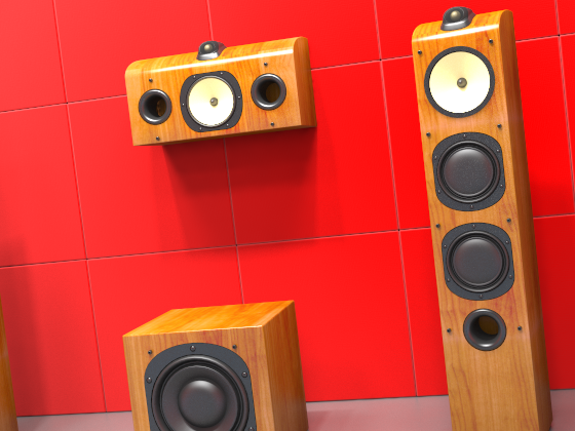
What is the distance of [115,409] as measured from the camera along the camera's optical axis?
115 inches

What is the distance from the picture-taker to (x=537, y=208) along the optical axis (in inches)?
102

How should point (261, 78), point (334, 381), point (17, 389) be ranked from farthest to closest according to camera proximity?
point (17, 389) > point (334, 381) > point (261, 78)

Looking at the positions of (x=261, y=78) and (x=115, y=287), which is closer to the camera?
(x=261, y=78)

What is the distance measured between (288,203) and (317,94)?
337mm

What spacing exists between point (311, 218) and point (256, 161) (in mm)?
240

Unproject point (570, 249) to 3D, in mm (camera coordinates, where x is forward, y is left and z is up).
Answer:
(2572, -798, -97)

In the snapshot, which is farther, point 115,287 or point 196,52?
point 115,287

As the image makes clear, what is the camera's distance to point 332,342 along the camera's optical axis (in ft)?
9.02

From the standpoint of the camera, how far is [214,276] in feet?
9.23

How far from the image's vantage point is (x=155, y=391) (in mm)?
2217

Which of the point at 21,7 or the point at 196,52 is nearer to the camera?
the point at 196,52

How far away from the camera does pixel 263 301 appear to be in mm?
2786

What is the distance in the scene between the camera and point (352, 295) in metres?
2.72

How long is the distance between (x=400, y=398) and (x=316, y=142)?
80 cm

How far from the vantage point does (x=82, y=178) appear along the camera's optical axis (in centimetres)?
288

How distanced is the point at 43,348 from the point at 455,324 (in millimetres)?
1455

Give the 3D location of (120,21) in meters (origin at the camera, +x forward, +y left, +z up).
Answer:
(2.81, 0.52, 0.60)

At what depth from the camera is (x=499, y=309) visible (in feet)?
6.91

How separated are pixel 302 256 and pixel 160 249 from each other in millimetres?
453

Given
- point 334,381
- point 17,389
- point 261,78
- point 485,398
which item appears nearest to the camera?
point 485,398

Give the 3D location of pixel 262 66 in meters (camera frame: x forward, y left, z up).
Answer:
(2.49, 0.07, 0.41)

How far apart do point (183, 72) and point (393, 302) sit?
907 mm
